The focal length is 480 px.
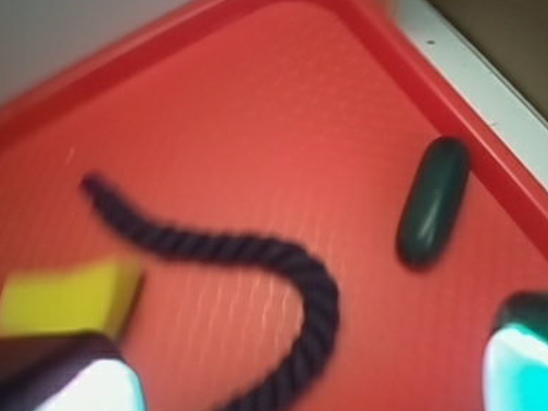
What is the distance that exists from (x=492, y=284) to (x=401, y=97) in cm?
13.1

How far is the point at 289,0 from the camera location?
0.340 meters

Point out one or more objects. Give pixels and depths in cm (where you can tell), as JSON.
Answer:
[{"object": "rope", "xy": [258, 261]}, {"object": "pickle", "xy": [433, 202], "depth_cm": 25.9}, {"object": "whole tray", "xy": [358, 3]}]

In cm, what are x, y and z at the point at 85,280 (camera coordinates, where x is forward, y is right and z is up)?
(26.9, -10.4, -4.1)

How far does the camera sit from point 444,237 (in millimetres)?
264

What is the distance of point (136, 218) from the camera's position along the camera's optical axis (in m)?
0.293

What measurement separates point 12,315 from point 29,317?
11 millimetres

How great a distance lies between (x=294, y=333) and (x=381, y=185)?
10.1cm

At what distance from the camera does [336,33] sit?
0.327m

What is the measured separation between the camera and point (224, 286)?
273mm

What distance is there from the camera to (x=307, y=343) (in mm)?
257

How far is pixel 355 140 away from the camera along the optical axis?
29.6 centimetres

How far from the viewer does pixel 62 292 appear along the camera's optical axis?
0.882 feet

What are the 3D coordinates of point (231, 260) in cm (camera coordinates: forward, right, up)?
(27.8, -2.5, -3.2)
